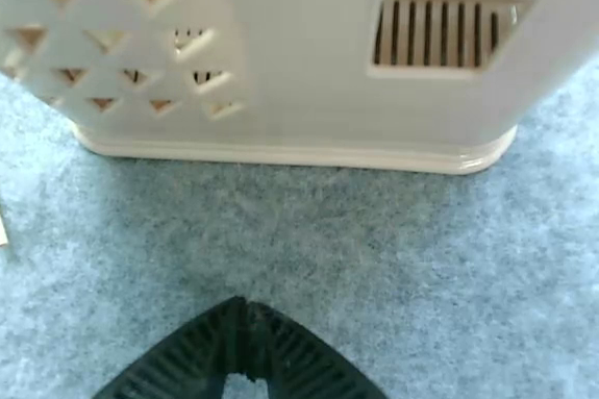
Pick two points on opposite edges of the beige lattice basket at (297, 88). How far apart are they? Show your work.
Actual span ≈ 12.4 cm
Opposite edges: (1, 72), (573, 72)
Span in pixels = 573 − 1 = 572 px
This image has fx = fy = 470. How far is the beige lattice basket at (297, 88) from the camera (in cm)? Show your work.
Depth = focal length × actual span ÷ span in pixels = 470 × 12.4 ÷ 572 = 10.2 cm
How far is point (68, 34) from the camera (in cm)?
9.1
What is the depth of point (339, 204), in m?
0.147
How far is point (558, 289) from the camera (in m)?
0.136
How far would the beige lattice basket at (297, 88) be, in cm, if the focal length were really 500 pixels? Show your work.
Depth = focal length × actual span ÷ span in pixels = 500 × 12.4 ÷ 572 = 10.8 cm
